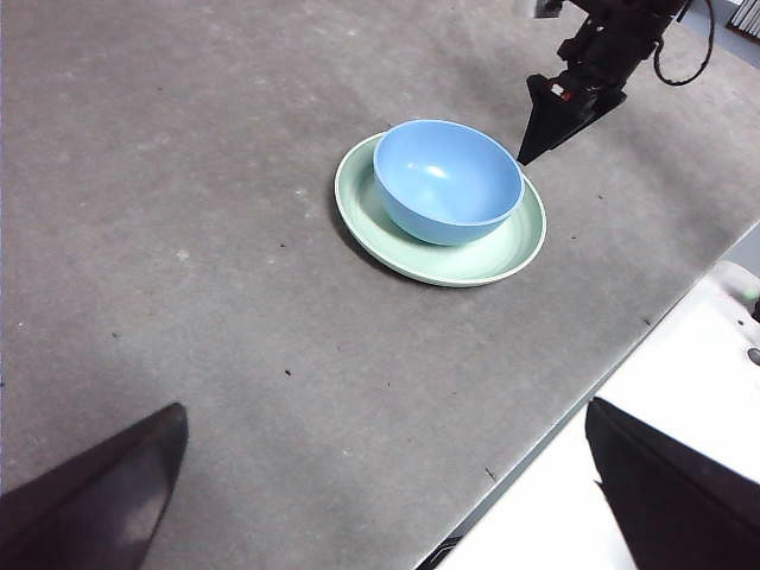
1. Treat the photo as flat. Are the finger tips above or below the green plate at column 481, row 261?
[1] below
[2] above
[1]
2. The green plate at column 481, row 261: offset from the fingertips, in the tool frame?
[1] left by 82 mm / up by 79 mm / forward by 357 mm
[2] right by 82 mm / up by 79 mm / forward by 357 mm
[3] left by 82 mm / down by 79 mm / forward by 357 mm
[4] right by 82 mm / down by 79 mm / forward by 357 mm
[4]
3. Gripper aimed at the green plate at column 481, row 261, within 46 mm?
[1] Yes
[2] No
[2]
